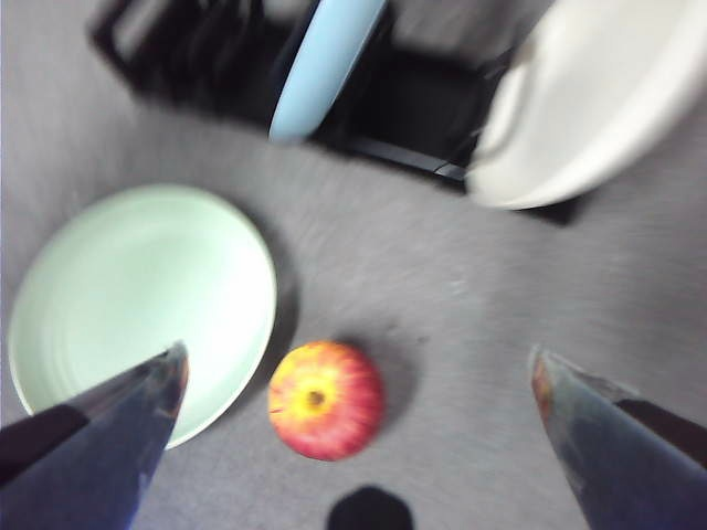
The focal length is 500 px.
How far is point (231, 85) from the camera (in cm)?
43.9
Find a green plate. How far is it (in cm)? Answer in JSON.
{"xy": [160, 265], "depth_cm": 38.9}
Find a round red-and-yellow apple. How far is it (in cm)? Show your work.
Pixel: (327, 402)
Edges: (326, 341), (326, 459)
Size in the image = 459 − 341 = 118 px
True size ≈ 6.6 cm
Depth = focal length × true size ÷ size in the image = 500 × 6.6 ÷ 118 = 28.0 cm
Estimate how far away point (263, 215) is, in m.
0.402
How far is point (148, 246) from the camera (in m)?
0.394
